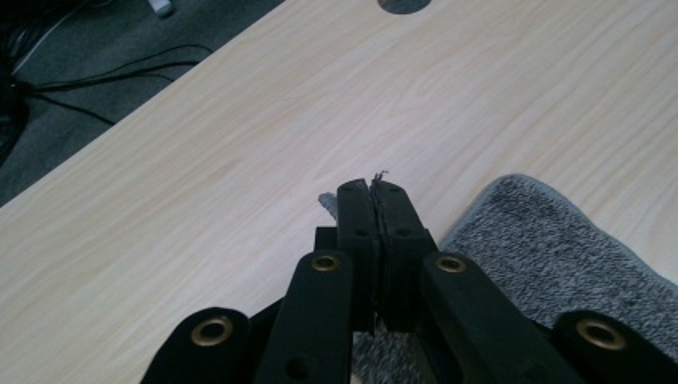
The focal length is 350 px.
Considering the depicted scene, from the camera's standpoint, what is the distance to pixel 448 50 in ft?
0.91

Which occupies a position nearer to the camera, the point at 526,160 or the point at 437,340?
the point at 437,340

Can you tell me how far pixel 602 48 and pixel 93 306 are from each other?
41.0 centimetres

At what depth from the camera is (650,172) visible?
0.21 meters

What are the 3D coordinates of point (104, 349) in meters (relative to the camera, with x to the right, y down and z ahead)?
(-0.156, 0.105, 0.229)

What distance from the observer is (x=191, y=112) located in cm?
29.9

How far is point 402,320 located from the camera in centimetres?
8.4

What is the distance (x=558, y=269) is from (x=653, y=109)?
0.427 feet

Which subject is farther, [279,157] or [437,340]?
[279,157]

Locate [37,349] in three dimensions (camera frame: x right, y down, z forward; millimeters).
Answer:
(-207, 108, 237)

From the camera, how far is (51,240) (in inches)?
10.68

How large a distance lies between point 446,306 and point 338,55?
0.27 m

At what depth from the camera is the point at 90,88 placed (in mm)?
1270

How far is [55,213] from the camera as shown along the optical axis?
0.923 feet

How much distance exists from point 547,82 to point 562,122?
0.04 metres

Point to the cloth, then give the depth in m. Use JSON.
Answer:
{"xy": [560, 253], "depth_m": 0.202}

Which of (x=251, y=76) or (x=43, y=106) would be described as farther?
(x=43, y=106)

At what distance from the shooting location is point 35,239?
0.28m
